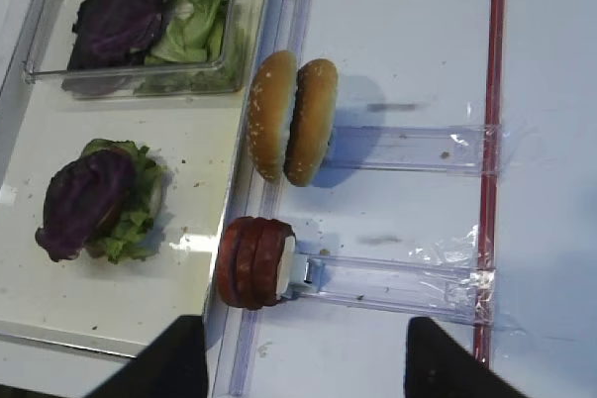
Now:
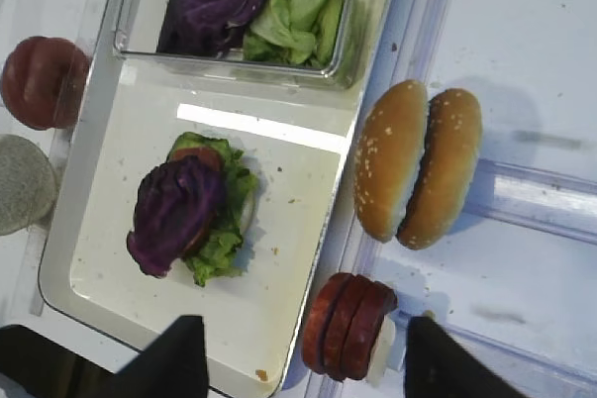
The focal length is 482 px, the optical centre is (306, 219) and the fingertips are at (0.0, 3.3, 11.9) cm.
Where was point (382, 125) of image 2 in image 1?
[264, 73]
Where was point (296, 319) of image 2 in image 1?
[209, 276]
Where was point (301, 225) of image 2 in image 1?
[206, 203]
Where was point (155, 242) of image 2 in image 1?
[67, 224]
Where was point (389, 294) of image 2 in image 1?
[287, 226]
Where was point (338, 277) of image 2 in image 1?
[242, 217]
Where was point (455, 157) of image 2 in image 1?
[321, 91]
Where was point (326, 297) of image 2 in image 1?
[233, 228]
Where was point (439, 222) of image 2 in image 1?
[316, 142]
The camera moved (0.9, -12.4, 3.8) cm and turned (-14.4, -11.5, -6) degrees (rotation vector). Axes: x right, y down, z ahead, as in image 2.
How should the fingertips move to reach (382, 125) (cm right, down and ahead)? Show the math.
Match in image 1: (264, 73)
Lens distortion: small
Corrected for the turn = (264, 73) rotated by (14.4, 11.5, 6) degrees = (387, -74)
Parallax in y = -74 − 125 = -199 px
Pixels from centre = -74 − 219 = -293 px
Depth = (focal length × move down − pixels from centre × move ahead) ÷ parallax = (482 × (-12.4) − (-293) × 3.8) ÷ (-199) = (-5976.8 − (-1113.4)) ÷ (-199) = -4863.4 ÷ (-199) = 24.4 cm
Right of the camera = (x − centre x) × depth ÷ focal length = (382 − 306) × 24.4 ÷ 482 = 3.8 cm
Down from the camera = (y − centre y) × depth ÷ focal length = (125 − 219) × 24.4 ÷ 482 = -4.8 cm
Offset = (right, down, depth) − fingertips = (3.8, -4.8, 24.4) − (0.0, 3.3, 11.9) = (3.8, -8.1, 12.5) cm
If I closed now, would that point be between the fingertips? no
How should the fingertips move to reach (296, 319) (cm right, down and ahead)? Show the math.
Match in image 1: (209, 276)
Lens distortion: small
Corrected for the turn = (209, 276) rotated by (14.4, 11.5, 6) degrees = (308, 149)
Parallax in y = 149 − 319 = -170 px
Pixels from centre = 149 − 219 = -70 px
Depth = (focal length × move down − pixels from centre × move ahead) ÷ parallax = (482 × (-12.4) − (-70) × 3.8) ÷ (-170) = (-5976.8 − (-266)) ÷ (-170) = -5710.8 ÷ (-170) = 33.6 cm
Right of the camera = (x − centre x) × depth ÷ focal length = (296 − 306) × 33.6 ÷ 482 = -0.7 cm
Down from the camera = (y − centre y) × depth ÷ focal length = (319 − 219) × 33.6 ÷ 482 = 7.0 cm
Offset = (right, down, depth) − fingertips = (-0.7, 7.0, 33.6) − (0.0, 3.3, 11.9) = (-0.7, 3.7, 21.7) cm
If I closed now, would that point be between the fingertips? no
